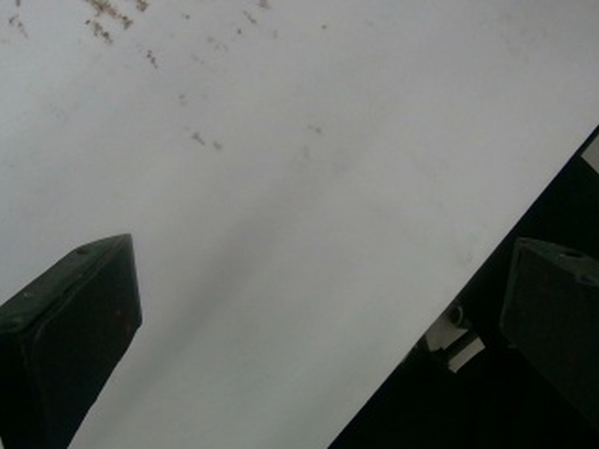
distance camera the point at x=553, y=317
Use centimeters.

8.3 cm.

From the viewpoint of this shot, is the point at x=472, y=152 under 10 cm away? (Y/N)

N.

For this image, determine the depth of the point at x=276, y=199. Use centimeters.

20.3 cm.

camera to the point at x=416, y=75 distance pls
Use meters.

0.221 m.

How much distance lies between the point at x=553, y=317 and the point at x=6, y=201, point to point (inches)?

8.1 in.

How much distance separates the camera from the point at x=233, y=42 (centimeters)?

19.7 cm.

